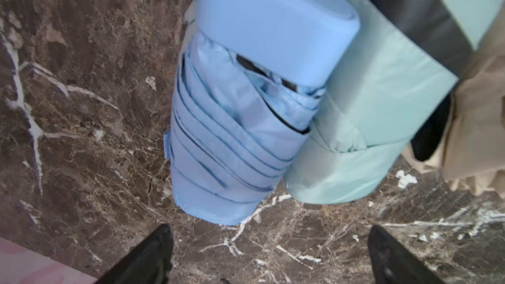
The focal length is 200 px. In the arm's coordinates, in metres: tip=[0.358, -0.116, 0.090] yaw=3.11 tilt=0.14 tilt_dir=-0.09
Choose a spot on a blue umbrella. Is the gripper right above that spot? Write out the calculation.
Blue umbrella: at (236, 133)
Spot straight below the gripper: (282, 140)
Error right in the picture ≈ -0.015 m
Error up in the picture ≈ 0.044 m
Picture right, in the arm's axes = (cos(yaw), sin(yaw)) = (cos(3.11), sin(3.11)) = (-1.000, 0.032)
Picture up, in the arm's axes = (-sin(yaw), cos(yaw)) = (-0.032, -1.000)
Move = error right × picture right + error up × picture up = -0.015 × (-1.000, 0.032) + 0.044 × (-0.032, -1.000) = (0.014, -0.044) m
Target = tip + move = (0.358, -0.116) + (0.014, -0.044) = (0.372, -0.160) m
Distance to move = √(0.014² + (-0.044)²) = 0.046 m
Lined up (within 0.02 m)? 0.046 ≥ 0.02, so no
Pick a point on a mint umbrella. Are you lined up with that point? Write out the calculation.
Mint umbrella: at (362, 127)
Spot straight below the gripper: (282, 140)
Error right in the picture ≈ 0.039 m
Error up in the picture ≈ 0.044 m
Picture right, in the arm's axes = (cos(yaw), sin(yaw)) = (cos(3.11), sin(3.11)) = (-1.000, 0.032)
Picture up, in the arm's axes = (-sin(yaw), cos(yaw)) = (-0.032, -1.000)
Move = error right × picture right + error up × picture up = 0.039 × (-1.000, 0.032) + 0.044 × (-0.032, -1.000) = (-0.040, -0.043) m
Target = tip + move = (0.358, -0.116) + (-0.040, -0.043) = (0.318, -0.159) m
Distance to move = √((-0.040)² + (-0.043)²) = 0.059 m
Lined up (within 0.02 m)? 0.059 ≥ 0.02, so no
